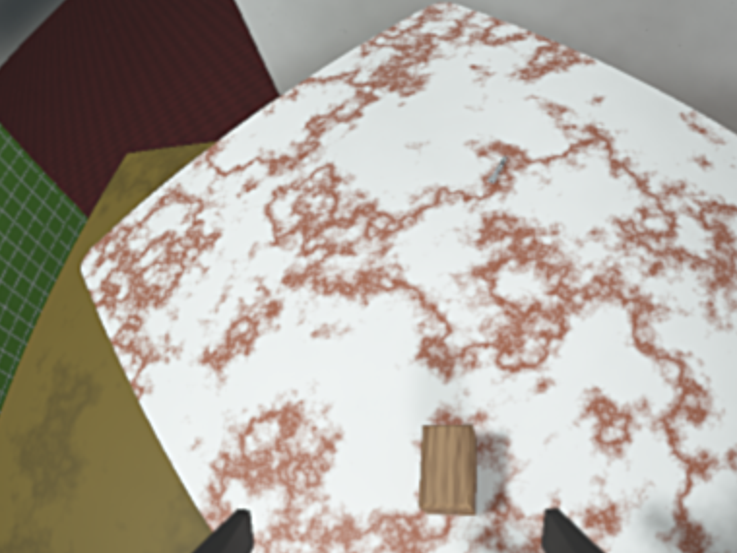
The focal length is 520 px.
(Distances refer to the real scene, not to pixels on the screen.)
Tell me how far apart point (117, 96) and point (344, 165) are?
2408 millimetres

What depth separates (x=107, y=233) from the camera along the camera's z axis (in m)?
0.386

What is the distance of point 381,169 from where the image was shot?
13.29 inches

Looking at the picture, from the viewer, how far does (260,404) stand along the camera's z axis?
0.266 metres

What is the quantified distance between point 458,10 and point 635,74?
0.259 meters

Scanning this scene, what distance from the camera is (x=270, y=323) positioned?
11.53 inches

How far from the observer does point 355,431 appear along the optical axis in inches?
9.60

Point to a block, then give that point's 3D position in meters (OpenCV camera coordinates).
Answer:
(448, 470), at (0.032, 0.077, 0.194)

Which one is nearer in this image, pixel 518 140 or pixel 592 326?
pixel 592 326

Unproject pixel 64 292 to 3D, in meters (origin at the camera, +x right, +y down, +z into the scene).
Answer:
(-0.243, 0.007, 0.366)

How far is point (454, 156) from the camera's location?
32.8cm

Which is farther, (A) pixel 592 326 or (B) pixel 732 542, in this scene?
(A) pixel 592 326

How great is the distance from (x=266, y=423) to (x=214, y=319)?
0.264ft

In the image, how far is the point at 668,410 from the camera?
0.680ft

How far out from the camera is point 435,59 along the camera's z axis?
0.396m

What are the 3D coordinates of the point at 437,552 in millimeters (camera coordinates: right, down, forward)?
(29, 120, 202)

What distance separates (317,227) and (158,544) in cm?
20.9
